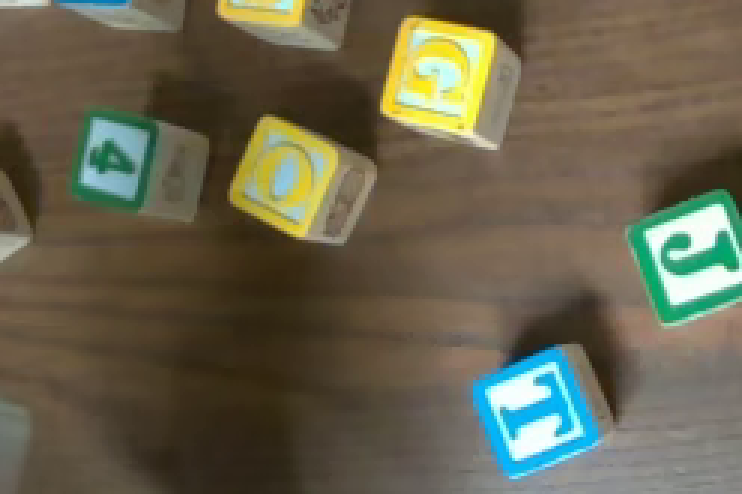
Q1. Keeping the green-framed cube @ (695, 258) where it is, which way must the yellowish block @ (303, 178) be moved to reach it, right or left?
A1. Right.

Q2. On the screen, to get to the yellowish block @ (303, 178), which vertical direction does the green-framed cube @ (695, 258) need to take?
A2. Up.

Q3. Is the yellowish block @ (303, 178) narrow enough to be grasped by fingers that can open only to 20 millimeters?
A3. No.

